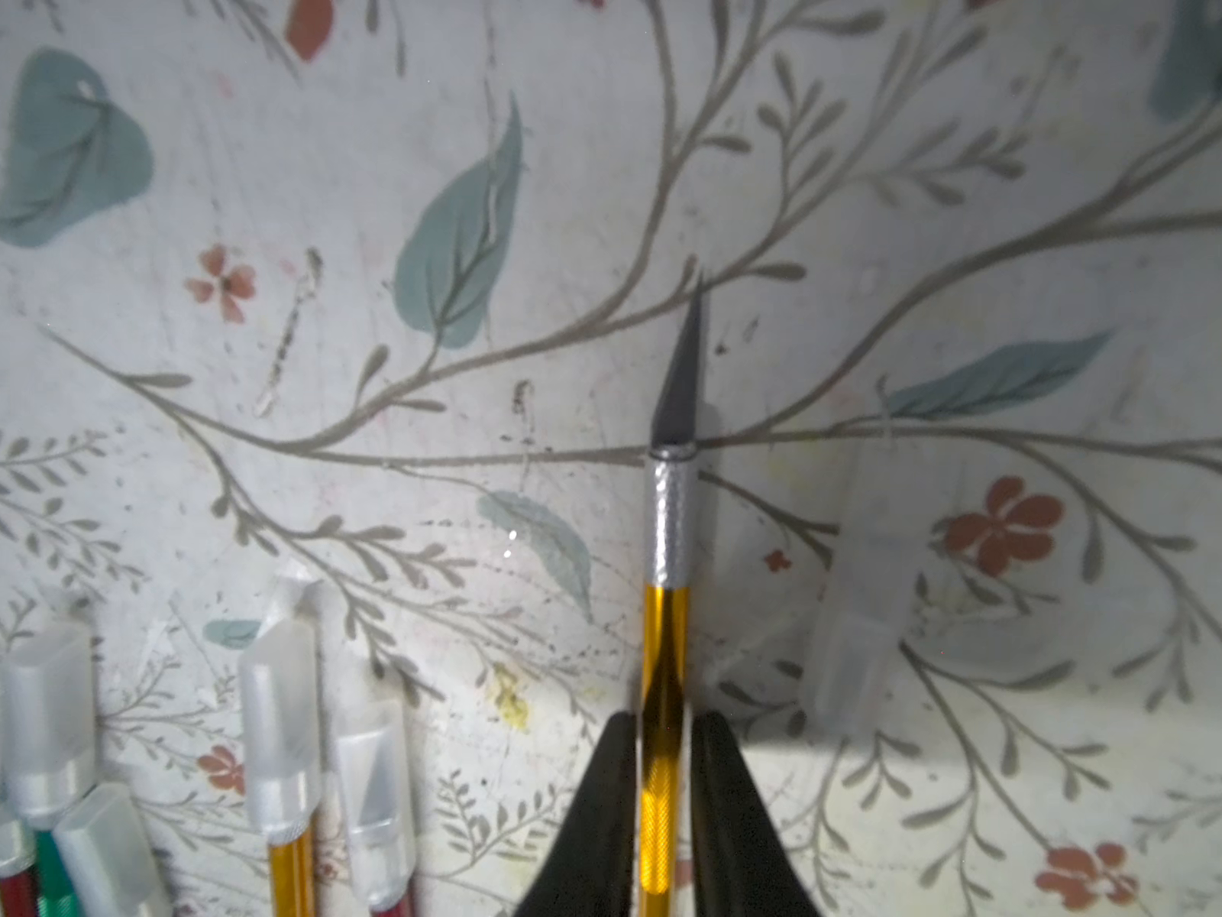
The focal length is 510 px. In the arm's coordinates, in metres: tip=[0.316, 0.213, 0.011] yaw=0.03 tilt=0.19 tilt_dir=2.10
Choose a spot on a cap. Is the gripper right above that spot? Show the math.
Cap: at (101, 842)
Where the gripper would land: (675, 743)
Gap right in the picture ~ -0.131 m
Gap up in the picture ~ -0.039 m
Picture right, in the arm's axes = (cos(yaw), sin(yaw)) = (cos(0.03), sin(0.03)) = (1.000, 0.030)
Picture up, in the arm's axes = (-sin(yaw), cos(yaw)) = (-0.030, 1.000)
Move = gap right * picture right + gap up * picture up = -0.131 * (1.000, 0.030) + (-0.039) * (-0.030, 1.000) = (-0.130, -0.043) m
Target = tip + move = (0.316, 0.213) + (-0.130, -0.043) = (0.186, 0.170) m
Distance to move = sqrt((-0.130)**2 + (-0.043)**2) = 0.137 m
Lined up (within 0.02 m)? 0.137 >= 0.02, so no
